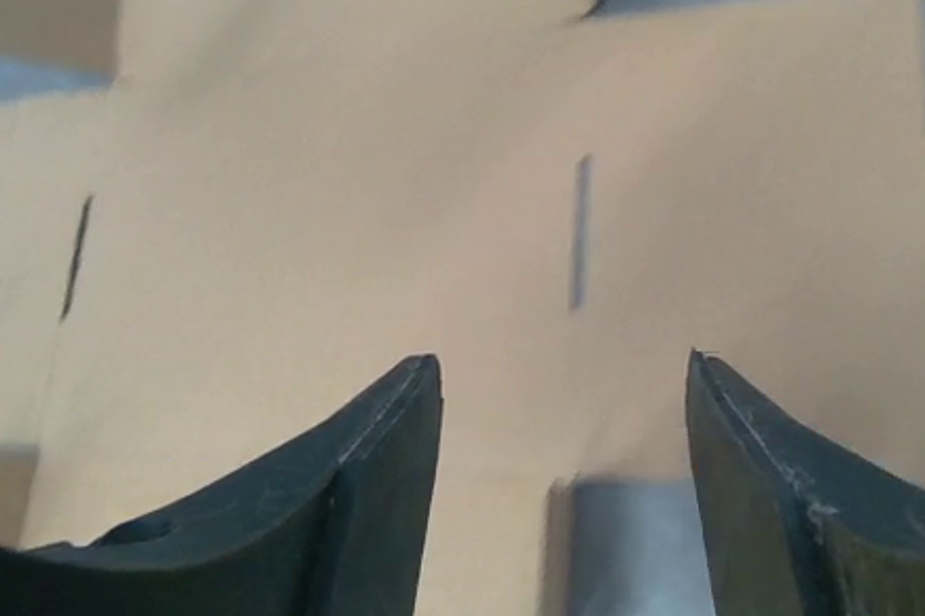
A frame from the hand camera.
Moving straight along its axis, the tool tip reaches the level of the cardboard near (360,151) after 18.7cm.
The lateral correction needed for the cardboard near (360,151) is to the left.
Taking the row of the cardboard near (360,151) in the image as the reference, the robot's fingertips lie below it.
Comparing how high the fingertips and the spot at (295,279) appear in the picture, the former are lower.
